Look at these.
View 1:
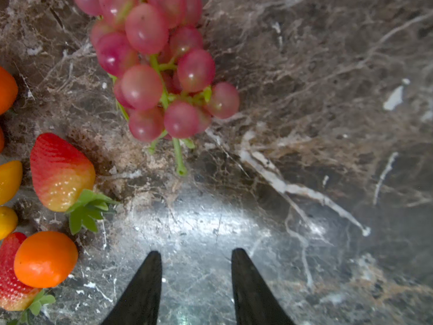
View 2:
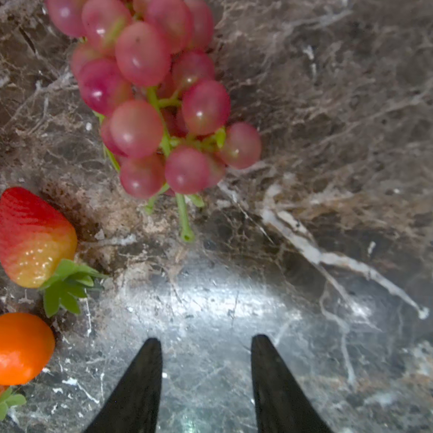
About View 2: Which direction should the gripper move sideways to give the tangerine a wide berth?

right

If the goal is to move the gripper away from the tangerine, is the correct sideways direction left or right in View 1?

right

